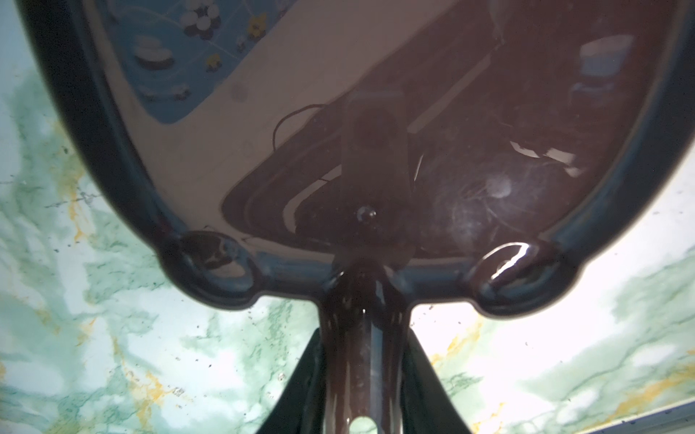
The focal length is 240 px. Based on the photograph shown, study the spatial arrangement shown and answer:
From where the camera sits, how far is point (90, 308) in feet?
0.431

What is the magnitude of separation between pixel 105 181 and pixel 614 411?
26.7 cm

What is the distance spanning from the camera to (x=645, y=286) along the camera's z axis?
10.2cm

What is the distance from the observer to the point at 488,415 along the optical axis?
0.140m

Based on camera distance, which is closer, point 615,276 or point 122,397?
point 615,276

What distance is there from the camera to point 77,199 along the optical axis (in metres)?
0.107

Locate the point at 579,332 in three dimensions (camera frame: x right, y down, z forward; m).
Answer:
(0.101, 0.057, 0.113)

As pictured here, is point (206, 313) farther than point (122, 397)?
No

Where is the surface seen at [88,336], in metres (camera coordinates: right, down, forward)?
(-0.157, 0.072, 0.140)

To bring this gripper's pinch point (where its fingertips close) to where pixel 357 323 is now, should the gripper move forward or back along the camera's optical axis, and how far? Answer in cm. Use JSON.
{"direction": "back", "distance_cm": 2.1}

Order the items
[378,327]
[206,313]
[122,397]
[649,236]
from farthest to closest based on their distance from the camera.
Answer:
1. [122,397]
2. [206,313]
3. [649,236]
4. [378,327]

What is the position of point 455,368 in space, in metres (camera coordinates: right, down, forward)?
(0.049, 0.081, 0.128)

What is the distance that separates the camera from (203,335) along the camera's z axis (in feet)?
0.437

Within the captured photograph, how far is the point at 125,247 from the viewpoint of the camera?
0.115m

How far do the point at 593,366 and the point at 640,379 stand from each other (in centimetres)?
2.5

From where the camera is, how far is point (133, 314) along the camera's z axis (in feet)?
0.430

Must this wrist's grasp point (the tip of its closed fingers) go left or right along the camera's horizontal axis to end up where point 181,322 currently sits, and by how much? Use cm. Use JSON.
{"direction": "left", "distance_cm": 9.6}

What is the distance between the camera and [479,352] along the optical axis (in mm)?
122

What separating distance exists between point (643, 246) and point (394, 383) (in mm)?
110

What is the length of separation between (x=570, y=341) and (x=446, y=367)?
5.9cm

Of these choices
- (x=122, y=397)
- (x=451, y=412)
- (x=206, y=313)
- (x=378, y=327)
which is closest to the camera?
(x=451, y=412)

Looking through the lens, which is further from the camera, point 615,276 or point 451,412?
point 615,276

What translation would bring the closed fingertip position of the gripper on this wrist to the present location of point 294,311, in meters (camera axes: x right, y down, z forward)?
(-0.033, 0.000, 0.028)

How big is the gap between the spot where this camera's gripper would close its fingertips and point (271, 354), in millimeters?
70

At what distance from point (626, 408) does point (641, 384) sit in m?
0.018

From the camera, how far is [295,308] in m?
0.121
